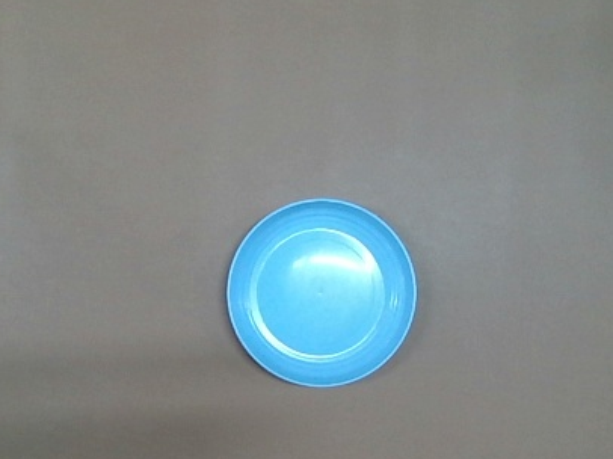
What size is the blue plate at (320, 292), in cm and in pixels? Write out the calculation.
Actual size ~ 19.8 cm
Edge pixels: (227, 292), (415, 292)
Size in the image = 415 - 227 = 188 px
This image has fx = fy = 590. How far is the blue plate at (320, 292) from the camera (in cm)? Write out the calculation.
Depth = focal length * actual size / size in the image = 590 * 19.8 / 188 = 62.1 cm
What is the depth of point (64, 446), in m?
0.65
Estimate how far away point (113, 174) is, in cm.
63.6
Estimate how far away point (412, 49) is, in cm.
62.2
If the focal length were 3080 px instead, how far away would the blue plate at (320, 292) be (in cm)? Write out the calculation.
Depth = focal length * actual size / size in the image = 3080 * 19.8 / 188 = 324.4 cm
